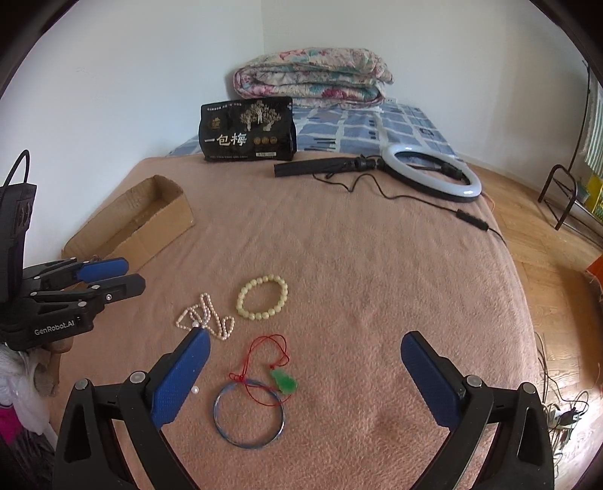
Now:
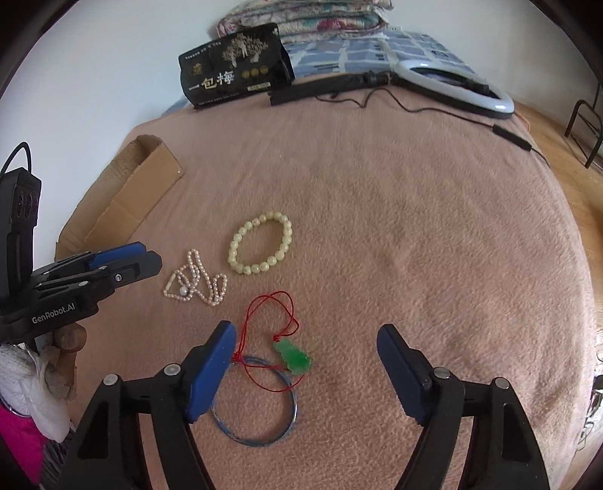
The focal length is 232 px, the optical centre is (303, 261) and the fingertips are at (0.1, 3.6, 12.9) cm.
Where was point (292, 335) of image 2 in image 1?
[284, 366]
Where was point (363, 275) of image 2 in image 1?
[337, 328]
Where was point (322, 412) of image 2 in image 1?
[303, 422]
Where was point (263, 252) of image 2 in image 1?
[264, 304]
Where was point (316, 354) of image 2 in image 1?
[300, 380]
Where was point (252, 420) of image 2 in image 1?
[248, 427]
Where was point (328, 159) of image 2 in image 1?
[318, 237]
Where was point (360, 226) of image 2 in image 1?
[338, 293]
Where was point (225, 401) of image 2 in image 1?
[227, 412]
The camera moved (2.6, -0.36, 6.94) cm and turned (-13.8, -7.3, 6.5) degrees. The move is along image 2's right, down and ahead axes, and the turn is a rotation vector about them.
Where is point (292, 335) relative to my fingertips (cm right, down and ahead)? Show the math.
Match in image 1: (284, 366)
Lens distortion: too large to triangulate
Depth ≈ 16.1 cm
Right of the camera ≈ -0.8 cm
Down from the camera ≈ 5.3 cm
From the fingertips = (right, down, depth) − fingertips = (-0.8, 5.3, 16.1) − (0.1, 3.6, 12.9) = (-0.9, 1.7, 3.2) cm
Between the fingers? no
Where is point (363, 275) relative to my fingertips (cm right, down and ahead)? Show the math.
Match in image 1: (337, 328)
Lens distortion: small
Corrected for the turn = (337, 328) rotated by (13.8, 7.3, -6.5) degrees = (370, 266)
Parallax in y = 266 − 275 = -9 px, too small to triangulate
Depth ≈ 16.8 cm
Right of the camera = (x − centre x) × depth ÷ focal length = (363 − 303) × 16.8 ÷ 232 = 4.3 cm
Down from the camera = (y − centre y) × depth ÷ focal length = (275 − 261) × 16.8 ÷ 232 = 1.0 cm
From the fingertips = (right, down, depth) − fingertips = (4.3, 1.0, 16.8) − (0.1, 3.6, 12.9) = (4.2, -2.6, 3.9) cm
Between the fingers? no
